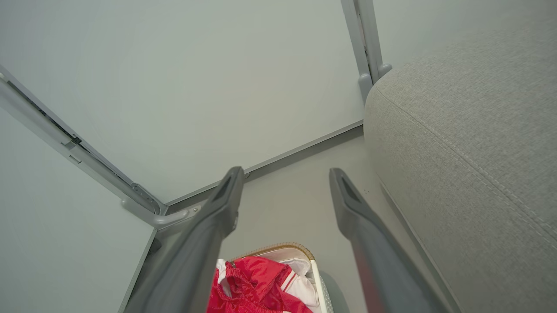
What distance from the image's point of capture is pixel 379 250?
0.066 meters

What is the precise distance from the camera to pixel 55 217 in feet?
1.949

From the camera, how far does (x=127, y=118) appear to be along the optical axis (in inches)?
29.51

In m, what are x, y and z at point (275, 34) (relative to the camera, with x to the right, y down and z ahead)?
(-0.009, -0.403, 0.614)

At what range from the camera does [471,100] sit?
255 millimetres

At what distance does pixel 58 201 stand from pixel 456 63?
101.7 centimetres

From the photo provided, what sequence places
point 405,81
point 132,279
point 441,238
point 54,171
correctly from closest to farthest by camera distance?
1. point 441,238
2. point 405,81
3. point 54,171
4. point 132,279

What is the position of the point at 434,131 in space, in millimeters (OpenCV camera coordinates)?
(206, -54, 276)

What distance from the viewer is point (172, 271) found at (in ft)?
0.199

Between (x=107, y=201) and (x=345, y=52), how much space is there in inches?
38.09

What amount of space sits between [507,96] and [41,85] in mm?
1121

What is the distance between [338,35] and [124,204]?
0.957m

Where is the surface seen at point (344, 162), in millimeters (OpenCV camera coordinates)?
(248, -39, 796)

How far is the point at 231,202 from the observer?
0.297 ft

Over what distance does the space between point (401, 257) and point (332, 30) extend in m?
0.719

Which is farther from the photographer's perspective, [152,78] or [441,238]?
[152,78]

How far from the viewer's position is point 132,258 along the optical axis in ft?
2.507

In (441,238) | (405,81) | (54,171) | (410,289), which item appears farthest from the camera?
(54,171)

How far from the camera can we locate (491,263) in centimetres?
19.9

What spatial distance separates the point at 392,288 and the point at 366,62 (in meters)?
0.770

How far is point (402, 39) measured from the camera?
63.6 cm

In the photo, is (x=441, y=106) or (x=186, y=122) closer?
(x=441, y=106)

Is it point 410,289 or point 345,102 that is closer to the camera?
point 410,289
